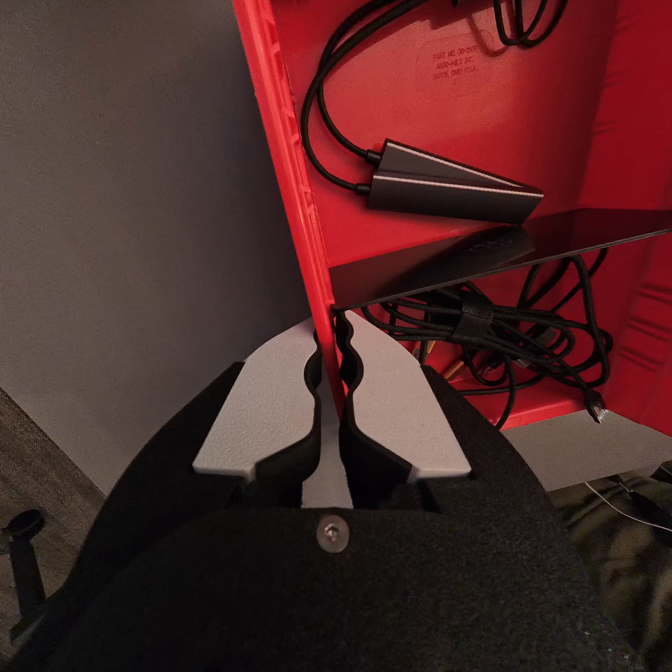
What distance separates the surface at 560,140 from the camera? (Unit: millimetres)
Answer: I'd estimate 178 millimetres.
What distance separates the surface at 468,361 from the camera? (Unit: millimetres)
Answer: I'd estimate 228 millimetres.
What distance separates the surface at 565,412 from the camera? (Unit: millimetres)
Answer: I'd estimate 225 millimetres.
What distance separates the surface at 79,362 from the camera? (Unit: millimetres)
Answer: I'd estimate 203 millimetres.
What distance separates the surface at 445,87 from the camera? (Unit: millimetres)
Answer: I'd estimate 157 millimetres.
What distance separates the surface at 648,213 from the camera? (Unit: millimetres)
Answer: I'd estimate 157 millimetres.
